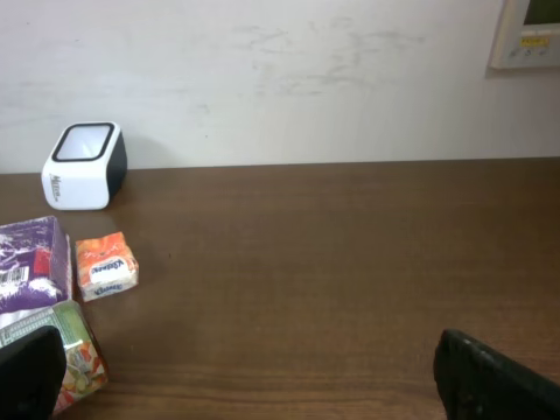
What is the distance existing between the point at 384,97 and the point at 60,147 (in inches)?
19.08

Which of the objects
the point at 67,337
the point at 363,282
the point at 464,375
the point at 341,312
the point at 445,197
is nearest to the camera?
the point at 464,375

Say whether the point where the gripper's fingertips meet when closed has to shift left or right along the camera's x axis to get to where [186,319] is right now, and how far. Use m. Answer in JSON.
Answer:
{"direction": "left", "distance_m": 0.075}

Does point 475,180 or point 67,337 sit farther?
point 475,180

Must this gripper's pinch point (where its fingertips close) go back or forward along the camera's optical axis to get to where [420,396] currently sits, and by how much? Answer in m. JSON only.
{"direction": "forward", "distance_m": 0.176}

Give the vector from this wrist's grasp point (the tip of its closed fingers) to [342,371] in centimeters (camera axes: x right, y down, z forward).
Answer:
(5.4, 8.6, 19.2)

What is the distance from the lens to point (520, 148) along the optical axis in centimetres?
64.1

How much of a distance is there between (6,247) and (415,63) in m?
0.565

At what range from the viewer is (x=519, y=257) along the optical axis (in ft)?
1.351

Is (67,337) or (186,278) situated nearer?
(67,337)

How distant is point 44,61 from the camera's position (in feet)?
1.756

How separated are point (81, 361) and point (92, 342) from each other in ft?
0.043

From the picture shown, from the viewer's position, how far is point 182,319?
0.330m

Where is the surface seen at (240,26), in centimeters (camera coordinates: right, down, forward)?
(-5.6, -26.0, 53.1)

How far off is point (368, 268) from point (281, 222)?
12.6 centimetres

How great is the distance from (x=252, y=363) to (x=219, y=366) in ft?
0.083

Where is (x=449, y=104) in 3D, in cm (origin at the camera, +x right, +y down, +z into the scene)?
(25.8, -16.2, 60.0)

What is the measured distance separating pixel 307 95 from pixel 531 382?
1.807ft

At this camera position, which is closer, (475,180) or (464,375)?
(464,375)

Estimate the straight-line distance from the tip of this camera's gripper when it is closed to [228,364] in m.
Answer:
0.215

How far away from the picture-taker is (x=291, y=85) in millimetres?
573

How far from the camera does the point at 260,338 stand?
0.312 metres

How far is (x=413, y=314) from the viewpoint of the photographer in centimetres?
33.8

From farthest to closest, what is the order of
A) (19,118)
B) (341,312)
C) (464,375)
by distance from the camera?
1. (19,118)
2. (341,312)
3. (464,375)

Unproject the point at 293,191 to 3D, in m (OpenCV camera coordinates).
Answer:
(0.018, -0.026, 0.544)

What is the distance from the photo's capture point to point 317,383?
10.92 inches

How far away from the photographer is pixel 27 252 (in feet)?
1.042
